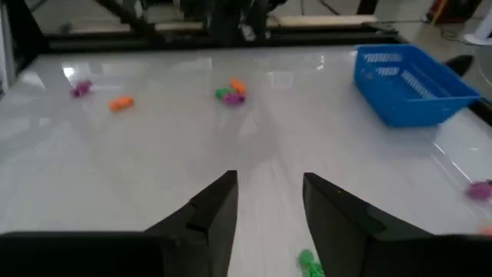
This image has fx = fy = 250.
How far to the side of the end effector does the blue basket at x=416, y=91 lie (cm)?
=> 27.1 centimeters to the right.
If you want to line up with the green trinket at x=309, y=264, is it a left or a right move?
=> Right.
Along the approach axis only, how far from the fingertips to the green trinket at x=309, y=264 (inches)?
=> About 3.0 inches.
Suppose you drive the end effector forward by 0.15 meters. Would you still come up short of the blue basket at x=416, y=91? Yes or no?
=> Yes.
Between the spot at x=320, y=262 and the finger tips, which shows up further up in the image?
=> The finger tips.
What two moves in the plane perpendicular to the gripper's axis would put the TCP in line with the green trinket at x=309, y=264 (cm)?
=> 4.6 centimeters to the right, 12.9 centimeters down.
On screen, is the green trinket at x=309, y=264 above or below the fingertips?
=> Below.
